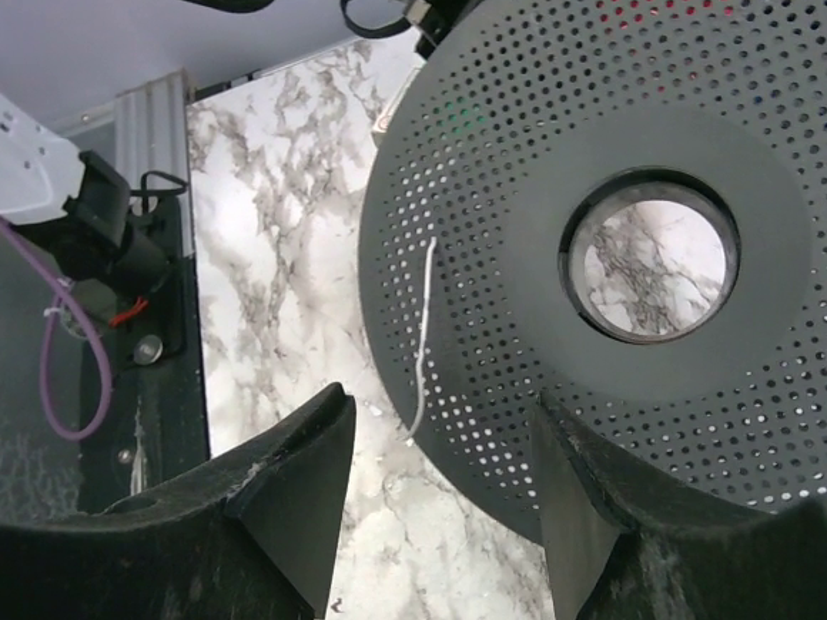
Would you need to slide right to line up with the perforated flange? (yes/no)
Yes
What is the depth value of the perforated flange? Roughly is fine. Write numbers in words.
Fifteen centimetres
